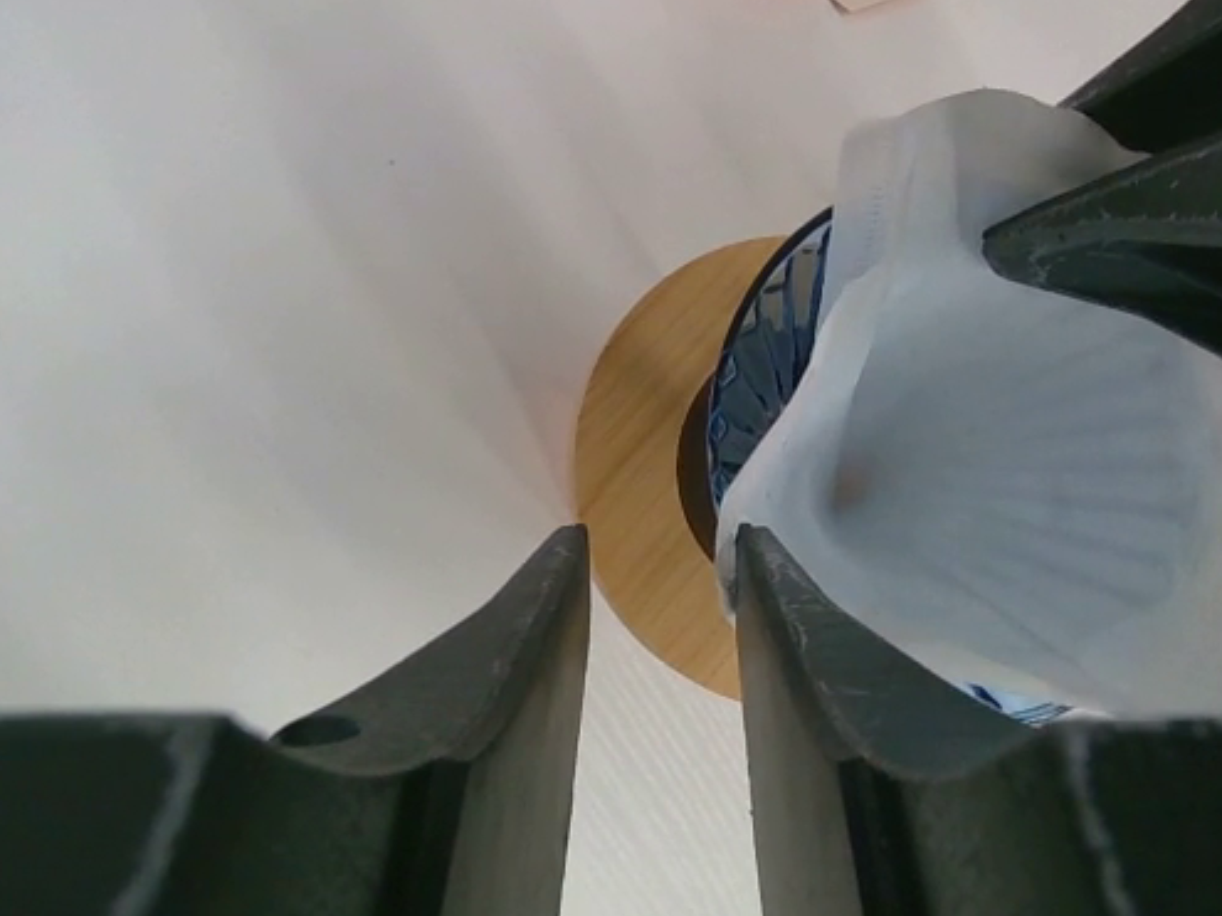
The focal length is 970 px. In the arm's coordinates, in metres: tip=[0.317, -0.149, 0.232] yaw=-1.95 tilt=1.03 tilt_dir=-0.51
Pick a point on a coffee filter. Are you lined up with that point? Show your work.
Coffee filter: at (1060, 499)
Where the gripper would land if it went straight down: (546, 557)
Error right in the image ≈ 0.085 m
Error up in the image ≈ 0.009 m
Image right, in the arm's axes = (cos(yaw), sin(yaw)) = (cos(-1.95), sin(-1.95)) = (-0.370, -0.929)
Image up, in the arm's axes = (-sin(yaw), cos(yaw)) = (0.929, -0.370)
Move = error right × image right + error up × image up = 0.085 × (-0.370, -0.929) + 0.009 × (0.929, -0.370) = (-0.023, -0.082) m
New position = tip + move = (0.317, -0.149) + (-0.023, -0.082) = (0.294, -0.231) m
Distance to move = √((-0.023)² + (-0.082)²) = 0.085 m
Lined up (within 0.02 m)? 0.085 ≥ 0.02, so no
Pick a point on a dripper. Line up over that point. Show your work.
Dripper: at (768, 339)
Where the gripper would land if it went straight down: (546, 557)
Error right in the image ≈ 0.025 m
Error up in the image ≈ 0.038 m
Image right, in the arm's axes = (cos(yaw), sin(yaw)) = (cos(-1.95), sin(-1.95)) = (-0.370, -0.929)
Image up, in the arm's axes = (-sin(yaw), cos(yaw)) = (0.929, -0.370)
Move = error right × image right + error up × image up = 0.025 × (-0.370, -0.929) + 0.038 × (0.929, -0.370) = (0.026, -0.037) m
New position = tip + move = (0.317, -0.149) + (0.026, -0.037) = (0.343, -0.186) m
Distance to move = √(0.026² + (-0.037)²) = 0.045 m
Lined up before moving (within 0.02 m)? 0.045 ≥ 0.02, so no
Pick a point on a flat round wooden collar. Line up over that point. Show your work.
Flat round wooden collar: at (640, 450)
Where the gripper would land if it went straight down: (546, 557)
Error right in the image ≈ 0.012 m
Error up in the image ≈ 0.024 m
Image right, in the arm's axes = (cos(yaw), sin(yaw)) = (cos(-1.95), sin(-1.95)) = (-0.370, -0.929)
Image up, in the arm's axes = (-sin(yaw), cos(yaw)) = (0.929, -0.370)
Move = error right × image right + error up × image up = 0.012 × (-0.370, -0.929) + 0.024 × (0.929, -0.370) = (0.018, -0.020) m
New position = tip + move = (0.317, -0.149) + (0.018, -0.020) = (0.335, -0.169) m
Distance to move = √(0.018² + (-0.020)²) = 0.027 m
Lined up before moving (within 0.02 m)? 0.027 ≥ 0.02, so no
